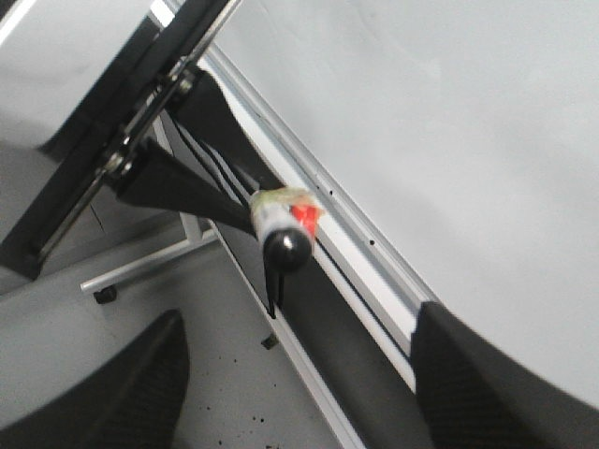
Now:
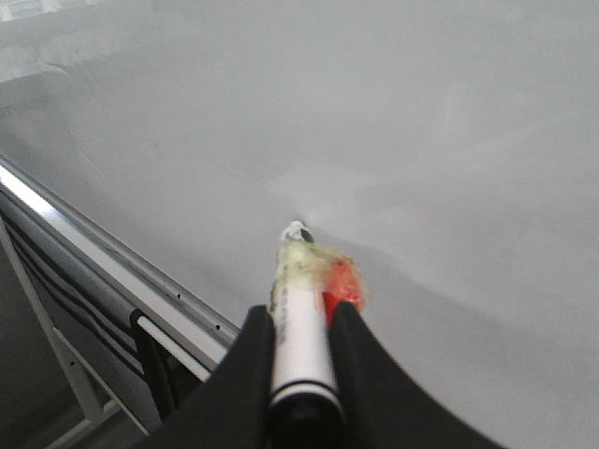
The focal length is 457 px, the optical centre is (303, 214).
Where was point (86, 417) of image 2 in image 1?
[187, 238]
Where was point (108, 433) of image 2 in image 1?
[202, 257]
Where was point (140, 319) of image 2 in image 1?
hidden
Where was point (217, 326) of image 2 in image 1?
[369, 240]
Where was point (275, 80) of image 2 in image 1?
out of view
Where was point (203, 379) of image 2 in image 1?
[326, 271]
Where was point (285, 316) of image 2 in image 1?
moved
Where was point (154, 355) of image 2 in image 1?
hidden
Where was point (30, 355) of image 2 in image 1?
hidden
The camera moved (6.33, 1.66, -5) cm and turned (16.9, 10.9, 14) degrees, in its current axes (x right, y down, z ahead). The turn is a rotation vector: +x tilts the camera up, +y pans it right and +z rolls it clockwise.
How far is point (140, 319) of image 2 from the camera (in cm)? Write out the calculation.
Match in image 1: hidden, so can't triangulate
Depth by eye ≈ 47.9 cm
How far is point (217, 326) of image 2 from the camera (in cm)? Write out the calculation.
Match in image 1: (369, 240)
Lens distortion: small
Without the rotation = (369, 240) rotated by (-16.9, -10.9, -14) degrees = (305, 372)
Shift in x = 305 - 217 = 88 px
Pixels from centre = 305 - 303 = 2 px
Depth = (focal length × move right - pixels from centre × move ahead) / shift = (457 × 6.33 - 2 × (-5)) / 88 = (2892.81 - (-10)) / 88 = 2902.81 / 88 = 33.0 cm
